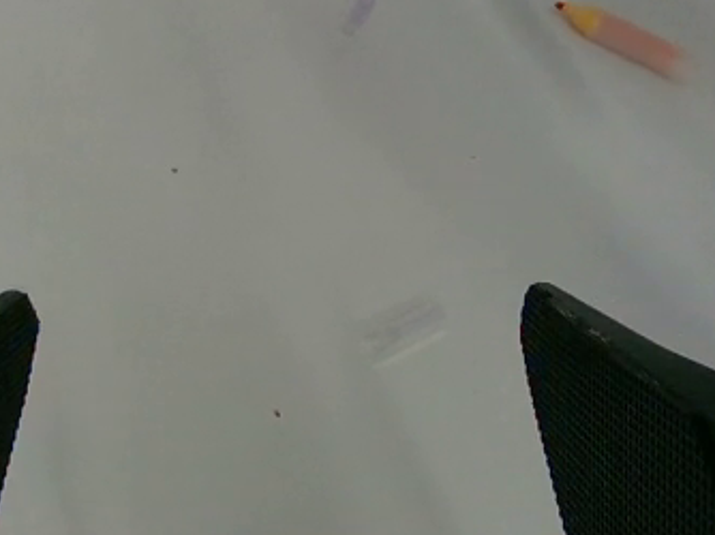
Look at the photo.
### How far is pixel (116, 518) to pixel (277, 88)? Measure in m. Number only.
0.249

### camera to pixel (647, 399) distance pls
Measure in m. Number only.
0.102

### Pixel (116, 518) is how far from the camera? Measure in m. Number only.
0.331

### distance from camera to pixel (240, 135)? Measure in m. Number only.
0.445

